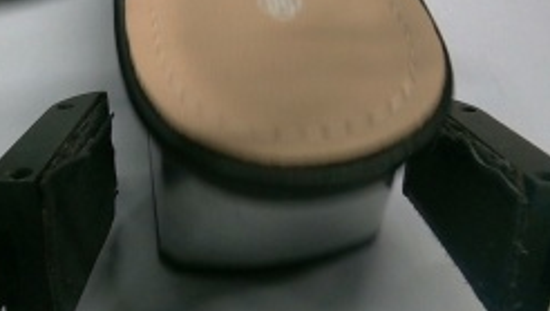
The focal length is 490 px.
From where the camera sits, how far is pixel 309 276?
110mm

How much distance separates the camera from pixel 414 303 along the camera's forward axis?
11.1cm

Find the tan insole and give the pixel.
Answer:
[282, 34]

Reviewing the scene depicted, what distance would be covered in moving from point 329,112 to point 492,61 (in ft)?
0.323

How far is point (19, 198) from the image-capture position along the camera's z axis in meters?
0.064

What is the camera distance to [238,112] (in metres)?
0.067

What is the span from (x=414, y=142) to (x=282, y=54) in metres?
0.023

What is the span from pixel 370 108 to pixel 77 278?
5.4 cm

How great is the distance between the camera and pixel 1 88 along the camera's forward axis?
0.123 meters

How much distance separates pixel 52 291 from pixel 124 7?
4.5 centimetres

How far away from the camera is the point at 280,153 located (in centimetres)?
6.5

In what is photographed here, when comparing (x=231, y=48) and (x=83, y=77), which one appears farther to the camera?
(x=83, y=77)

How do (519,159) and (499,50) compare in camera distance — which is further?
(499,50)

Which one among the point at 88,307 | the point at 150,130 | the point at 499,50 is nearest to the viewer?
the point at 150,130

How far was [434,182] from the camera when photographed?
93 millimetres

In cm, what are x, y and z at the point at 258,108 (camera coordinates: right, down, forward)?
(-0.2, -0.7, 6.8)

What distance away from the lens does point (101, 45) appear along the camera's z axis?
133mm

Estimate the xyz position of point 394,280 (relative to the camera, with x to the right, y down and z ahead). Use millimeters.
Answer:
(26, 28, 112)
